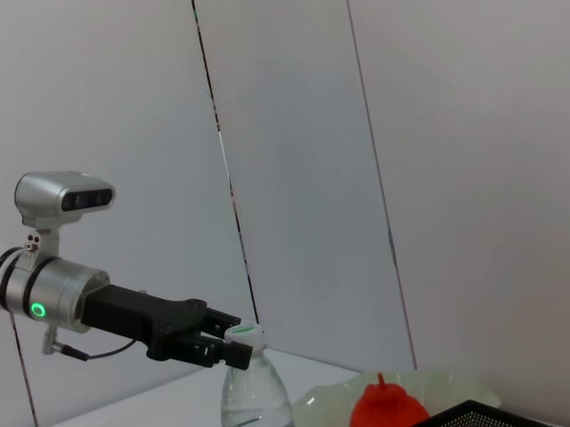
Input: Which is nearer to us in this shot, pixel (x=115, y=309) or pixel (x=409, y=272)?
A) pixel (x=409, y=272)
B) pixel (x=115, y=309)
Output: B
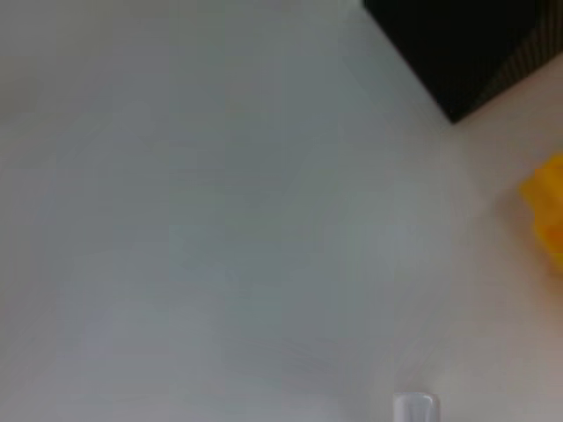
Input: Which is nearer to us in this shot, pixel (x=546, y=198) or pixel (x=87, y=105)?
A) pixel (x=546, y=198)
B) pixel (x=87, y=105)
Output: A
